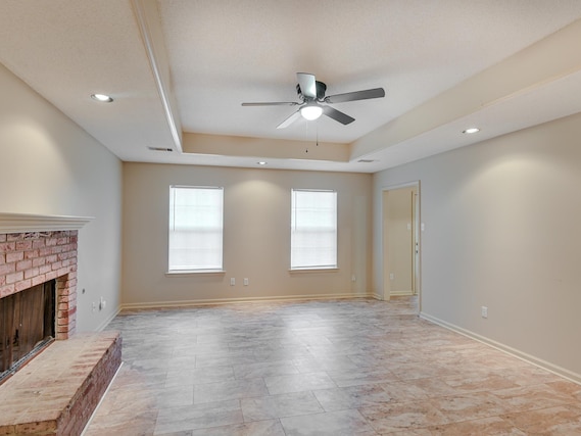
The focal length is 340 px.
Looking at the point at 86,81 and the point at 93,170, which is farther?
the point at 93,170

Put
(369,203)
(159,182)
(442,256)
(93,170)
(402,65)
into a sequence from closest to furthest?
(402,65)
(93,170)
(442,256)
(159,182)
(369,203)

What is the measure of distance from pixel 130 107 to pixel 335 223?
4.34 metres

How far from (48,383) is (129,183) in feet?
12.8

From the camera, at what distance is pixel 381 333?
14.2 feet

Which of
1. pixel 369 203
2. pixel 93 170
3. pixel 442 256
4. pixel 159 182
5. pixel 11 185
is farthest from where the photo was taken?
pixel 369 203

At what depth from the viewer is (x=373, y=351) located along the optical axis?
3.68 m

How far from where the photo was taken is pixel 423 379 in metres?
3.03

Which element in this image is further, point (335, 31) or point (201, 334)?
point (201, 334)

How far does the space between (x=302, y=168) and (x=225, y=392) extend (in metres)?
4.16

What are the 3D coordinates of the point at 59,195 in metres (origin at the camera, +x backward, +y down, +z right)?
(-3.13, -0.20, -2.10)

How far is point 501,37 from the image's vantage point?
2.46 meters

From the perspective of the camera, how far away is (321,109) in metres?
3.13

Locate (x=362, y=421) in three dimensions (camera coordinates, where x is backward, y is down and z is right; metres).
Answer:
(-2.38, 1.41, 0.50)

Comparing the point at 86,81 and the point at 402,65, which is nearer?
the point at 86,81

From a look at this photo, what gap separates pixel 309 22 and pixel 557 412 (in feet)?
10.8

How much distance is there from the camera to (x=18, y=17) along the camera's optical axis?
5.56 ft

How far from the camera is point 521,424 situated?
7.72ft

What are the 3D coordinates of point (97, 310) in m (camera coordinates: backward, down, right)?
(-4.20, 1.14, -2.36)

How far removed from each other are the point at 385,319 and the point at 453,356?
1.45 meters

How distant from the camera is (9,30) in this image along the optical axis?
1.80 meters

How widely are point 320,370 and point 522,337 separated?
2.17 meters

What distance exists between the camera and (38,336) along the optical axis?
273cm
